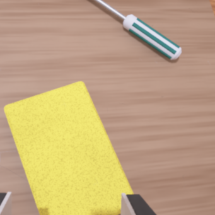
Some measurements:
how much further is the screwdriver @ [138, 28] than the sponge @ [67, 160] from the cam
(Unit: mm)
77
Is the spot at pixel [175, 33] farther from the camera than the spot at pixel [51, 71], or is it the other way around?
spot at pixel [175, 33]
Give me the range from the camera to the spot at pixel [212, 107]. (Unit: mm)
284
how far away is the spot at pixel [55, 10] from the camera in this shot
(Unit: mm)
271
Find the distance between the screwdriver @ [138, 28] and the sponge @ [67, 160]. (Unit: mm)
159
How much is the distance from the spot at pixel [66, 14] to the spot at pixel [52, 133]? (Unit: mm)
142
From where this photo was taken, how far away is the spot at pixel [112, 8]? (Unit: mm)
278
